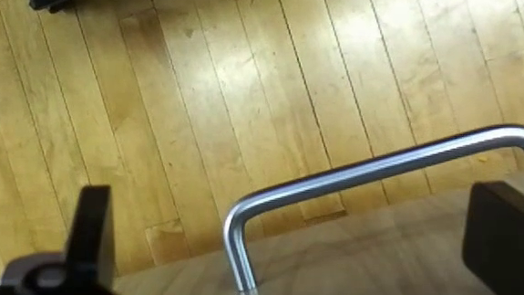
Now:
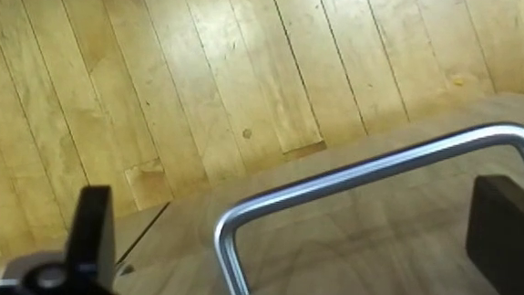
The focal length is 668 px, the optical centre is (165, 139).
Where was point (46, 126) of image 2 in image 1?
[68, 181]
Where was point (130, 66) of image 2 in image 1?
[155, 126]
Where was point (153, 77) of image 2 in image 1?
[177, 138]
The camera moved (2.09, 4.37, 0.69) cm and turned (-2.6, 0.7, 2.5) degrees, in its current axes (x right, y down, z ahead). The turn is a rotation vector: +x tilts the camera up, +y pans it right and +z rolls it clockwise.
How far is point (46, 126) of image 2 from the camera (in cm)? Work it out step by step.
In image 1: (68, 181)
Lens distortion: small
With the camera's turn undone = (68, 181) rotated by (2.6, -0.7, -2.5) degrees = (61, 155)
Parallax in y = 155 − 126 = 29 px
Pixels from centre = 155 − 139 = 16 px
Depth = (focal length × move down − pixels from centre × move ahead) / parallax = (668 × 4.37 − 16 × 0.69) / 29 = (2919.16 − 11.04) / 29 = 2908.12 / 29 = 100.3 cm
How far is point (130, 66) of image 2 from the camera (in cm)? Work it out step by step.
In image 1: (155, 126)
Lens distortion: small
With the camera's turn undone = (155, 126) rotated by (2.6, -0.7, -2.5) degrees = (146, 96)
Parallax in y = 96 − 66 = 30 px
Pixels from centre = 96 − 139 = -43 px
Depth = (focal length × move down − pixels from centre × move ahead) / parallax = (668 × 4.37 − (-43) × 0.69) / 30 = (2919.16 − (-29.67)) / 30 = 2948.83 / 30 = 98.3 cm
